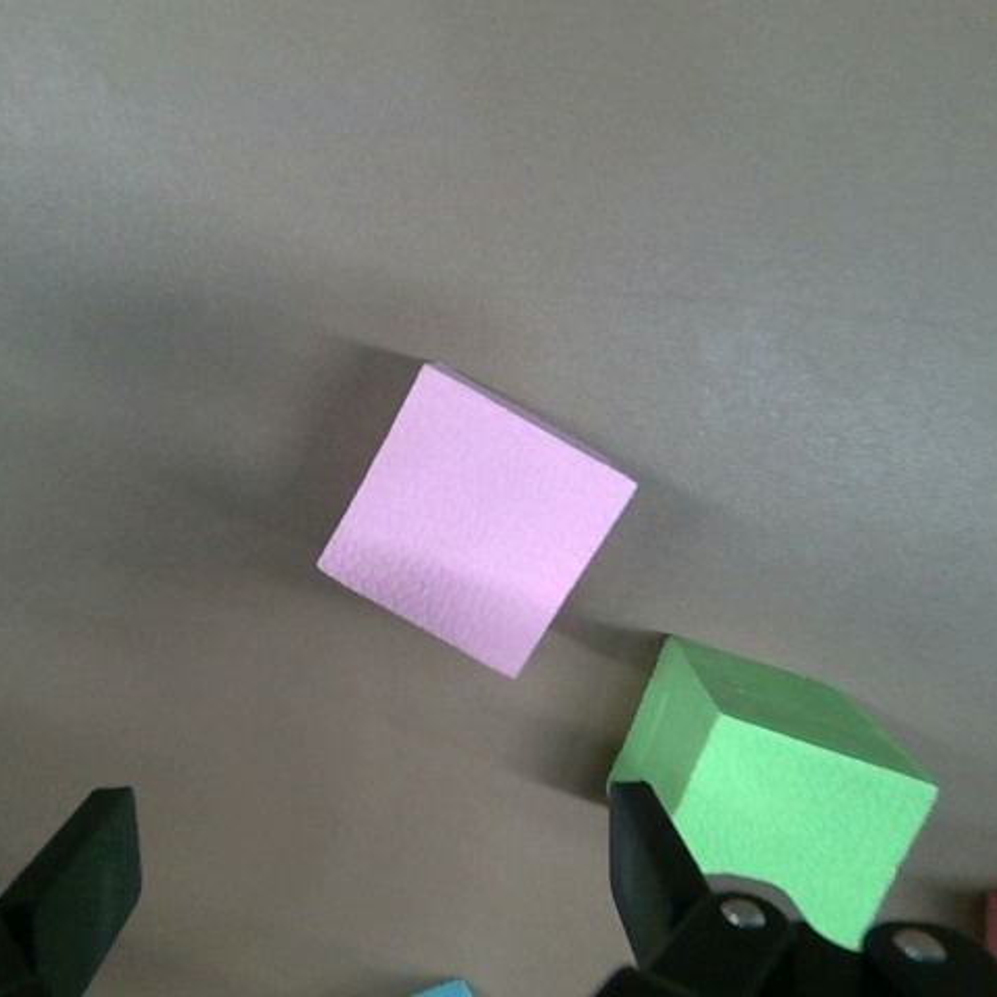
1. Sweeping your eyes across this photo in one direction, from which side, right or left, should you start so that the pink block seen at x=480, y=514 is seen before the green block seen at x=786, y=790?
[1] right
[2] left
2
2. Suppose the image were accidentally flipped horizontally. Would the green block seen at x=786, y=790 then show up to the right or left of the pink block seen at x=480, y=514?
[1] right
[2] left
2
